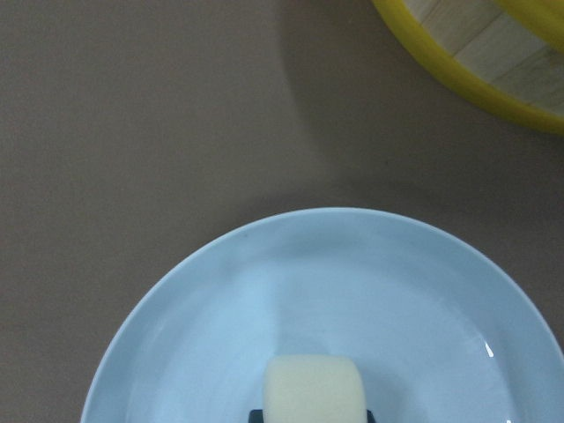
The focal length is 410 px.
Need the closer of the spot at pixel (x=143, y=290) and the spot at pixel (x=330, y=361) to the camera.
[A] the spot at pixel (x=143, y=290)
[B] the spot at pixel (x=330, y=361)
B

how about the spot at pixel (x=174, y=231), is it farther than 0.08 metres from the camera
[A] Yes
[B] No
A

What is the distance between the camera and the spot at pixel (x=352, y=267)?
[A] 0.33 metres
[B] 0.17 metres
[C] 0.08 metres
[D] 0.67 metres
B

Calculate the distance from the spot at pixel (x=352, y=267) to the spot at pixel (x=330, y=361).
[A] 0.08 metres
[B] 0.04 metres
B

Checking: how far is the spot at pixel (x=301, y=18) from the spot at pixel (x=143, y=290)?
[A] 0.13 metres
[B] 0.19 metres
A

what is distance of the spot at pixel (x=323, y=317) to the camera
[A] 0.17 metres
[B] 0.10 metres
A

